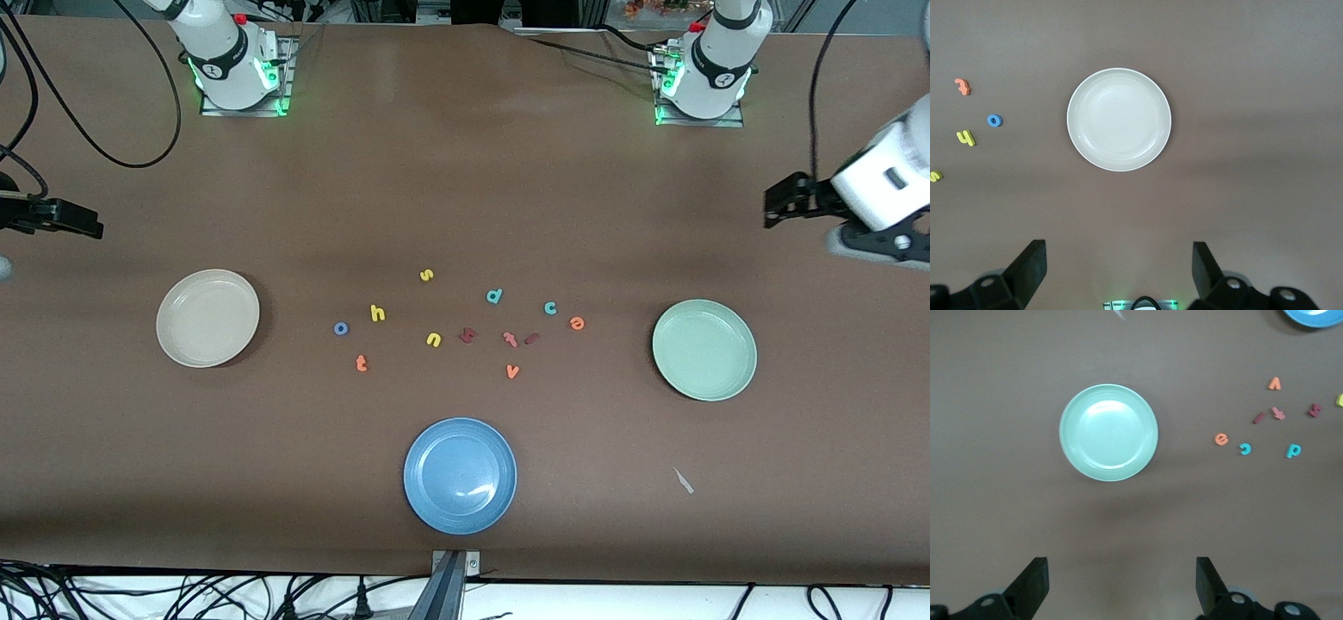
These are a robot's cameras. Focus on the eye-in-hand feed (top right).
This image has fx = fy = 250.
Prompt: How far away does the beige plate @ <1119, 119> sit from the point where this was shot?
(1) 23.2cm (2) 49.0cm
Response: 2

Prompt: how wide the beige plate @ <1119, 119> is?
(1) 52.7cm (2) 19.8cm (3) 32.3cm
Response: 2

